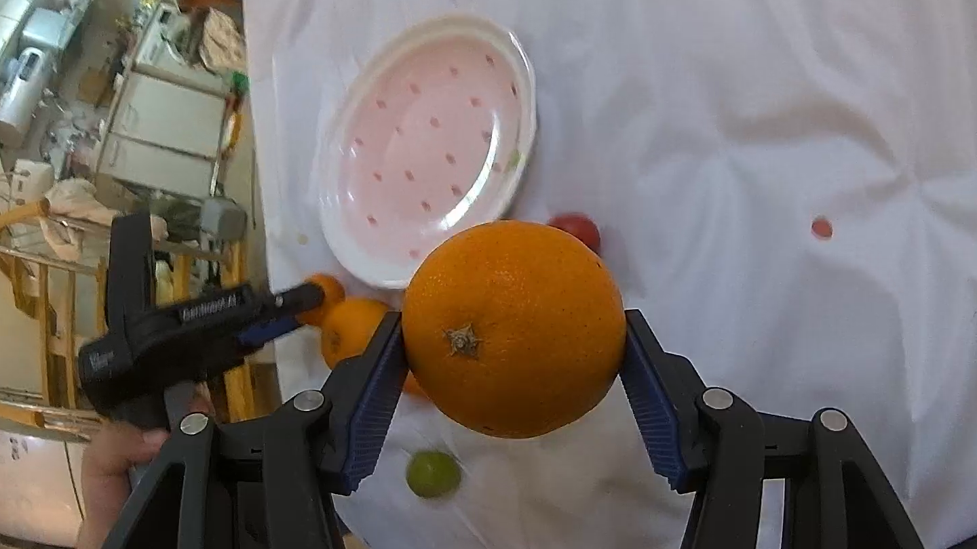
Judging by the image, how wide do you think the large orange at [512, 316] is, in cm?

Around 5.6 cm

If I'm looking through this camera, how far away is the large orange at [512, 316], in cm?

Around 9.2 cm

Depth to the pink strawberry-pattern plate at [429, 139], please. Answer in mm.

Around 302 mm

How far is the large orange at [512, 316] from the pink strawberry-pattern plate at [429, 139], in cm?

Around 23.2 cm

